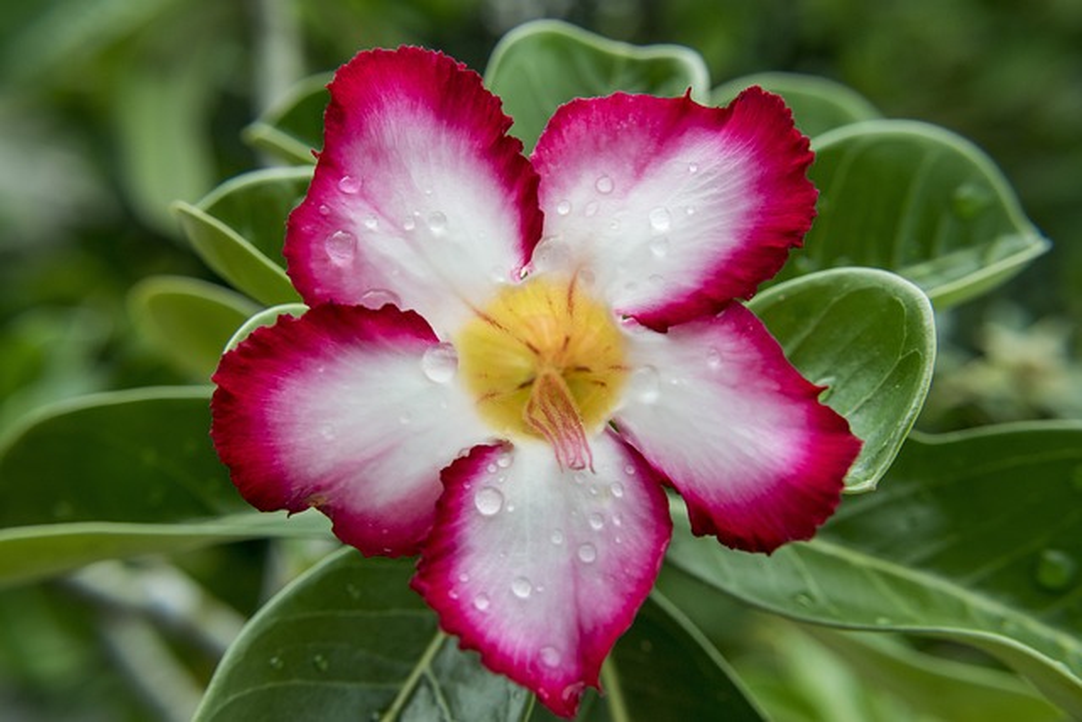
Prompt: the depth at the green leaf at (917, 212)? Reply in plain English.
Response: The range from the camera to the green leaf at (917, 212) is 23.0 cm.

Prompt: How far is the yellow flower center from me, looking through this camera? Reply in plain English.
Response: The yellow flower center is at a depth of 17.9 cm.

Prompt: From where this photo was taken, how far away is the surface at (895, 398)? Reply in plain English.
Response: Relative to the camera, the surface at (895, 398) sits at a depth of 17.8 cm.

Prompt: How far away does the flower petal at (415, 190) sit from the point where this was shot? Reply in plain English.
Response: The depth of the flower petal at (415, 190) is 17.1 cm.

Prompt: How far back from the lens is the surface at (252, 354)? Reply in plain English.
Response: The surface at (252, 354) lies at roughly 16.4 cm from the camera.

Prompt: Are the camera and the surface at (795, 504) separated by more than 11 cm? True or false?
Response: True.

